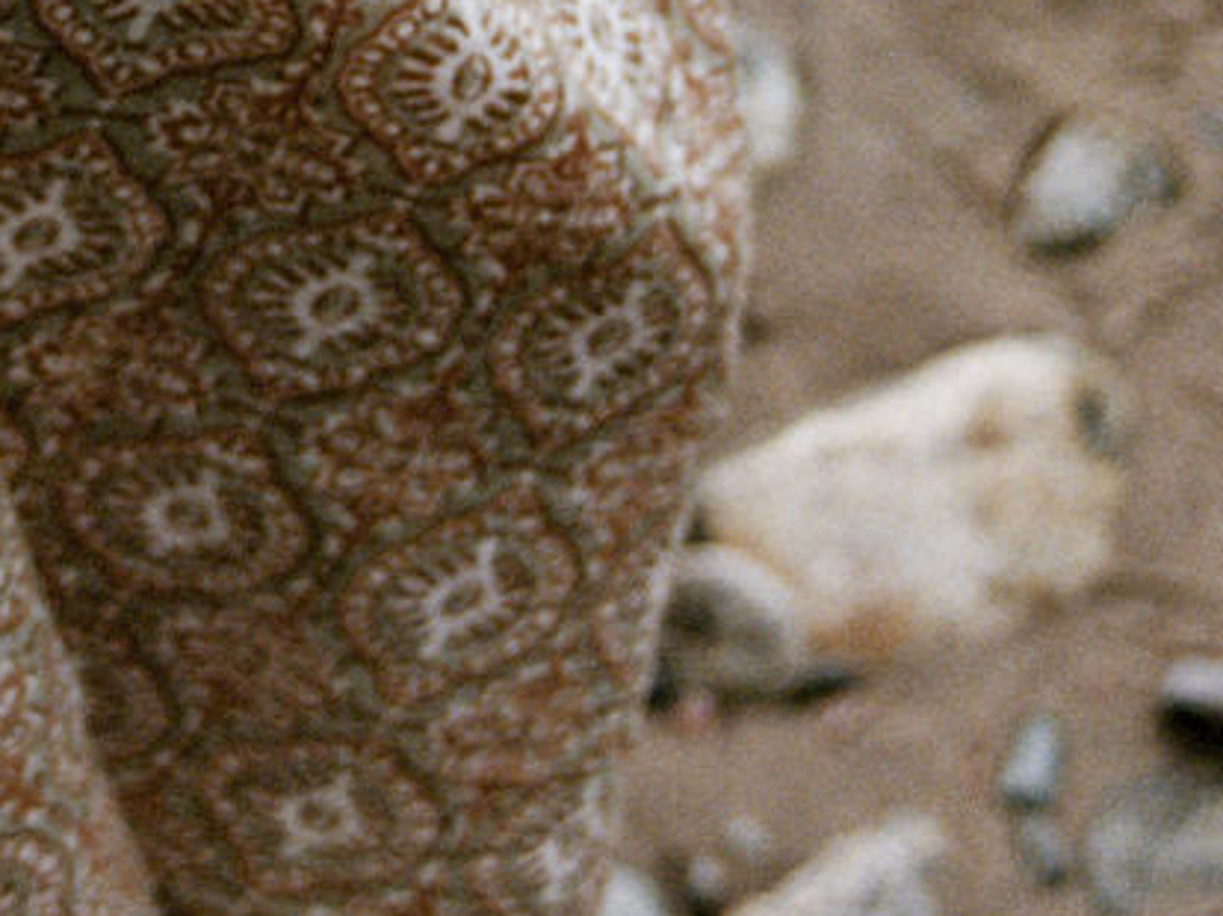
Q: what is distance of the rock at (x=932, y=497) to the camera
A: ~1529 mm.
